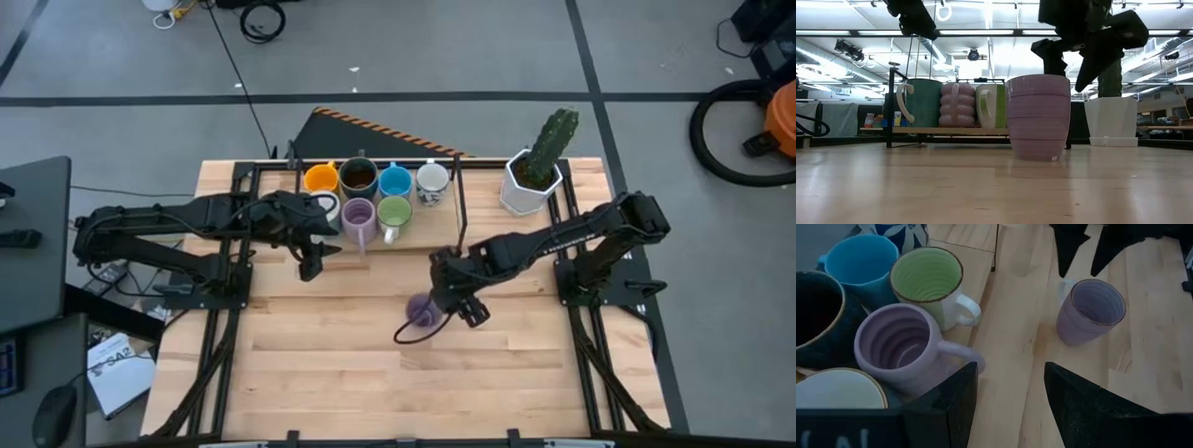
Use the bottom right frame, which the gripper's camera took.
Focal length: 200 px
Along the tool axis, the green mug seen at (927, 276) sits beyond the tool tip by 0.19 metres.
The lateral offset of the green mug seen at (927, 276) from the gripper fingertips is 0.10 metres left.
